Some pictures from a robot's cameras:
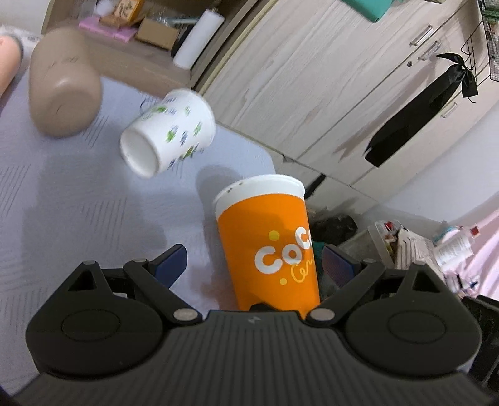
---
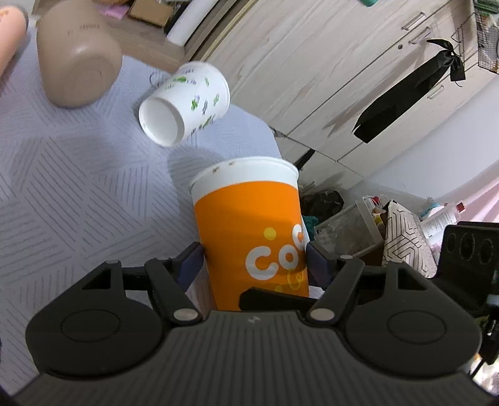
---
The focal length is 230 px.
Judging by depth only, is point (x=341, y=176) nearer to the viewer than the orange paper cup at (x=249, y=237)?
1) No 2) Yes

1)

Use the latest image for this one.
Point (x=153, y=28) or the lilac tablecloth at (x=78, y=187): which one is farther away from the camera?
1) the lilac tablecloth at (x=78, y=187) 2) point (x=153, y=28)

2)

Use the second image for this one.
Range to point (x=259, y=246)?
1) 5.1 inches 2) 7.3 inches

1)

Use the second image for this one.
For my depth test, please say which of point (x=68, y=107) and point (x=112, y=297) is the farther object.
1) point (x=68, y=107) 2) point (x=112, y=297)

1)

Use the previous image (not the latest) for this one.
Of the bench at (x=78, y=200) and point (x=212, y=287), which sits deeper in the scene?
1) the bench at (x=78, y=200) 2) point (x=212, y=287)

2)

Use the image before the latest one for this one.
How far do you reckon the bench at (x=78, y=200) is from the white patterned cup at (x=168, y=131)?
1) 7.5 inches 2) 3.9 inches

2)

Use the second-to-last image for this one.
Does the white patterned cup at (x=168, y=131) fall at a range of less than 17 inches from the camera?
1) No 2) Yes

2)

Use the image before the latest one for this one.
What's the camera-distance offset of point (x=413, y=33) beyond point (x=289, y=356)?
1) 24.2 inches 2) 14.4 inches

2)

